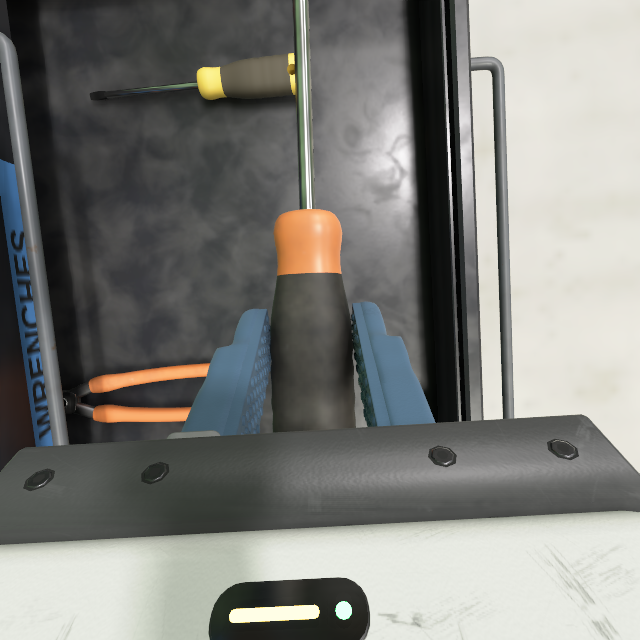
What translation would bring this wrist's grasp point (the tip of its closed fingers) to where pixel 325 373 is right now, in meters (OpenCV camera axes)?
(0.006, 0.016, -0.022)

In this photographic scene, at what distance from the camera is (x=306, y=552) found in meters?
0.05

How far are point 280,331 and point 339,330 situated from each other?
2.2 centimetres

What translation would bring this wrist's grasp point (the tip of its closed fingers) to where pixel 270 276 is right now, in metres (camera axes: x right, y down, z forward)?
(-0.047, -0.047, 0.242)

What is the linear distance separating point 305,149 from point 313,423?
103mm

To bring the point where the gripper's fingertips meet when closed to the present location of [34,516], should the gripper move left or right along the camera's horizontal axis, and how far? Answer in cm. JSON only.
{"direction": "left", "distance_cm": 4.2}

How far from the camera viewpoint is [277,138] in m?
0.39

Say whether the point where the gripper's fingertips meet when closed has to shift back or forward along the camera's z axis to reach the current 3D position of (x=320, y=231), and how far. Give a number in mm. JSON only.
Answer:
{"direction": "back", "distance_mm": 21}

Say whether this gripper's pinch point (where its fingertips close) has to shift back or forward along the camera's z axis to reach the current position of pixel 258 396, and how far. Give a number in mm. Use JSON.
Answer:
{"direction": "back", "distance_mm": 36}

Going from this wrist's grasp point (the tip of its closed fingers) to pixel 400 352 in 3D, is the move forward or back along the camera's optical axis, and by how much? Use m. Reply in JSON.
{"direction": "back", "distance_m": 0.042}

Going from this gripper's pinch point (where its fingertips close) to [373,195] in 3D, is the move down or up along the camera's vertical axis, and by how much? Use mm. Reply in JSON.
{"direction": "up", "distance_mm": 128}

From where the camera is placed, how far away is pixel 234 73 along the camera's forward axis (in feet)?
1.19

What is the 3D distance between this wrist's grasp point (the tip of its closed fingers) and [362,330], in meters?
0.03

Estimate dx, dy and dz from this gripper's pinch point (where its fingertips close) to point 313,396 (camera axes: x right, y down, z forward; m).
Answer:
(0.001, 0.025, -0.022)

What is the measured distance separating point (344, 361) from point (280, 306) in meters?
0.03

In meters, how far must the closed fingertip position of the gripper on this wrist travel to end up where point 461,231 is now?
0.22

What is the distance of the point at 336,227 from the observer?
0.15 m

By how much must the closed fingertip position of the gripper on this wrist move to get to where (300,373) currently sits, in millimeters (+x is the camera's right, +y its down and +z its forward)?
(-3, 17, -21)

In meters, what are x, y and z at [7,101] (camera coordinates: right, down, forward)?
(-0.207, -0.144, 0.261)

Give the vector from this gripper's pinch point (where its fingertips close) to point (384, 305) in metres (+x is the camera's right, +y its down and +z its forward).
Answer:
(0.070, -0.018, 0.243)
